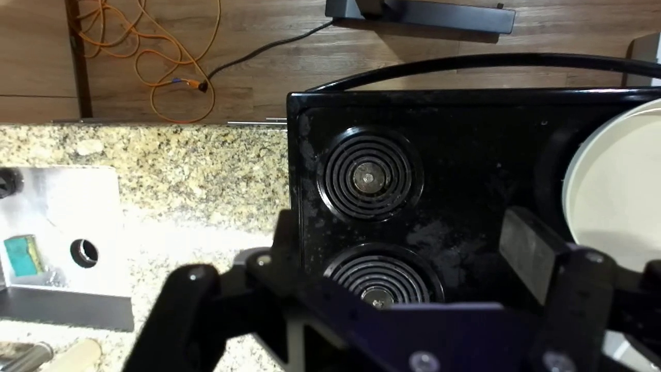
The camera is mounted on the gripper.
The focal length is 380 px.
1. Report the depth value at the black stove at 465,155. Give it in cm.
roughly 57.1 cm
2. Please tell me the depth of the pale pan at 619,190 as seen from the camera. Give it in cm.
roughly 51.3 cm
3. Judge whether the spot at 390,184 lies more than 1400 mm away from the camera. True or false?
false
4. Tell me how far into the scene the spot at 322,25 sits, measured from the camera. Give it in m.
roughly 1.515 m
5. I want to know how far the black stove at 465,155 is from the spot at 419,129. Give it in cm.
roughly 7.8 cm
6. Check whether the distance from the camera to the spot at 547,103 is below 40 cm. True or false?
false
